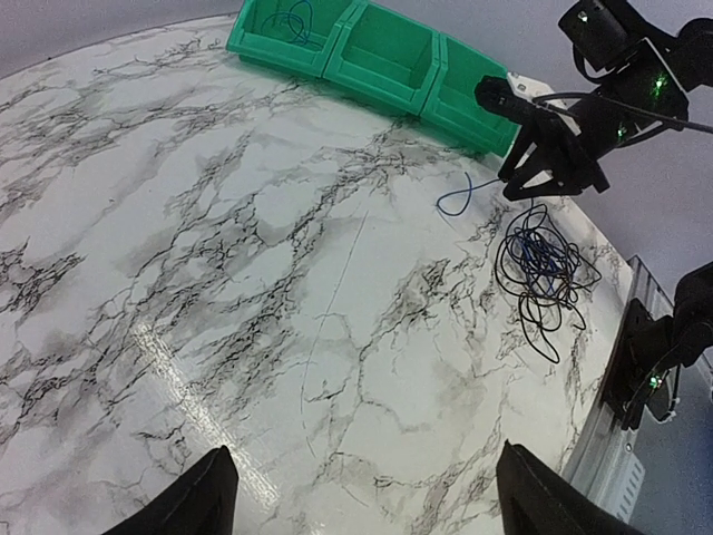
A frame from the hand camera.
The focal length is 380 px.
The spot at <665, 328> appears at a camera distance of 330 mm.
The spot at <134, 346> appears at a camera distance of 210 mm.
The z-distance from the camera to the spot at <194, 488> is 69 mm.
Seen from the camera, the spot at <467, 233> lies further off than the spot at <158, 324> by about 146 mm.
The distance from the camera to the spot at <635, 511> is 270 mm.
The spot at <644, 99> is at a depth of 233 mm.
Going straight from the spot at <194, 488> to the spot at <665, 328> covers 462 mm.
